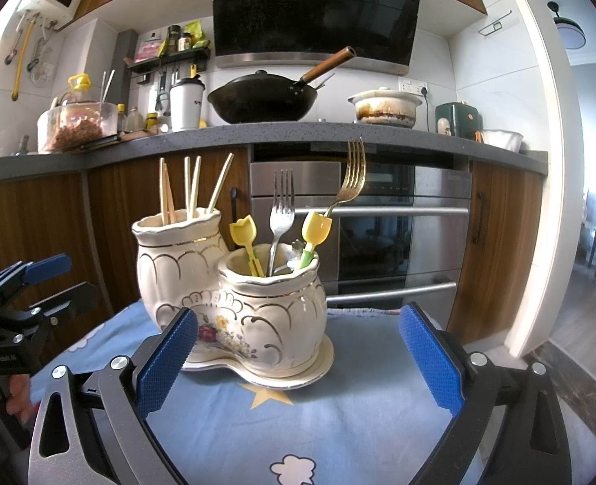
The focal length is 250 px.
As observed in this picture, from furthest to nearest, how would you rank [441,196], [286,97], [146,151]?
[286,97] > [441,196] > [146,151]

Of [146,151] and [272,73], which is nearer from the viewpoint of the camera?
[146,151]

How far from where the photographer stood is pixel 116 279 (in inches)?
22.84

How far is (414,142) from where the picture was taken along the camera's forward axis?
511 mm

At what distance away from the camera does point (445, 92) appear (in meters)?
1.00

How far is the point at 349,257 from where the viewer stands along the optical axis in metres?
0.61

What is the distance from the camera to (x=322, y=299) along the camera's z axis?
0.657 ft

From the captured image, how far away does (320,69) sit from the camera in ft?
1.71

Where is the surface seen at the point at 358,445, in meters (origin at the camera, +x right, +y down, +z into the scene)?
(0.045, 0.154, 0.140)

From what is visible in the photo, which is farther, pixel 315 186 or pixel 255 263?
pixel 315 186

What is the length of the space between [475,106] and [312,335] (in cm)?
136.1

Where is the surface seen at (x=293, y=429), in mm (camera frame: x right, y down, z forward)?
(-4, 150, 162)

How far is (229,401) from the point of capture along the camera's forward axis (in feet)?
0.61

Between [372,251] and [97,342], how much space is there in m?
0.59

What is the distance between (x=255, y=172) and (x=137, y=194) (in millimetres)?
304

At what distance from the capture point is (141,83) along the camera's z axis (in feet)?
2.89

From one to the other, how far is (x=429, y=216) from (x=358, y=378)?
512 mm
